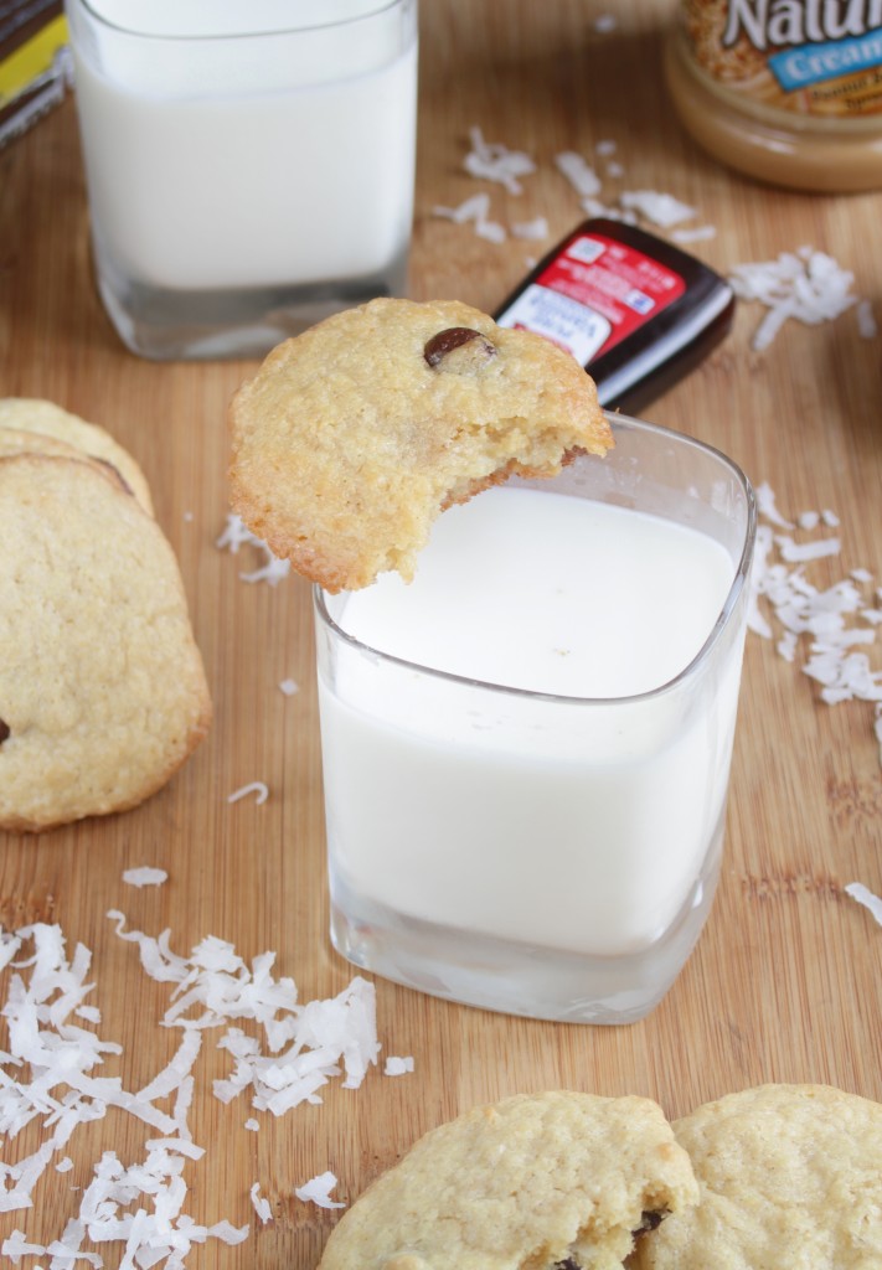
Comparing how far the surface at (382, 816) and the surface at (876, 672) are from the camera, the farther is the surface at (876, 672).
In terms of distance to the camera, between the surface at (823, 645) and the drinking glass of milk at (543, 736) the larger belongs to the surface at (823, 645).
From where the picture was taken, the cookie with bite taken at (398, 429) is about 47 centimetres away.
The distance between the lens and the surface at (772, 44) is 63 centimetres.
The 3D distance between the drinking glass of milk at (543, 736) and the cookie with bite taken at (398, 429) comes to 6 centimetres.
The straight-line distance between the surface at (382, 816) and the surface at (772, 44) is 25 centimetres.
